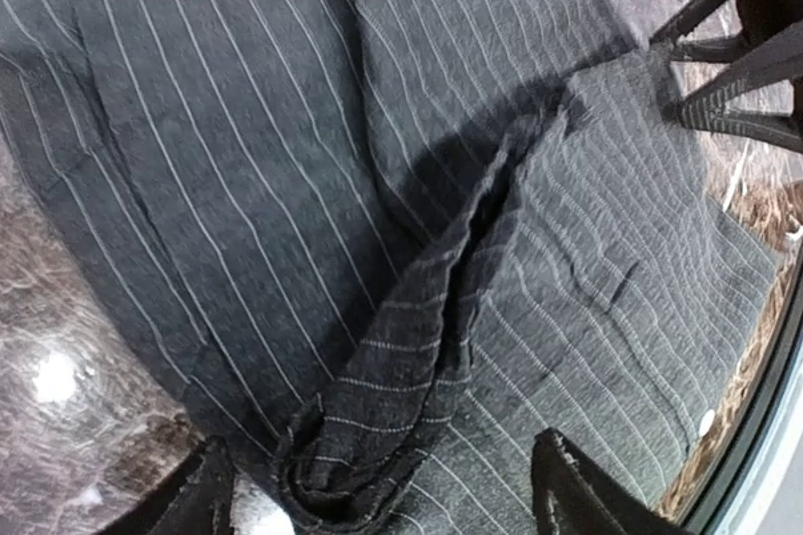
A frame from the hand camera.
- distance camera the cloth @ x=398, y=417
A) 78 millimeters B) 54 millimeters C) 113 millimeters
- C
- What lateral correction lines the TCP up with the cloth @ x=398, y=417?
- right 4 millimeters
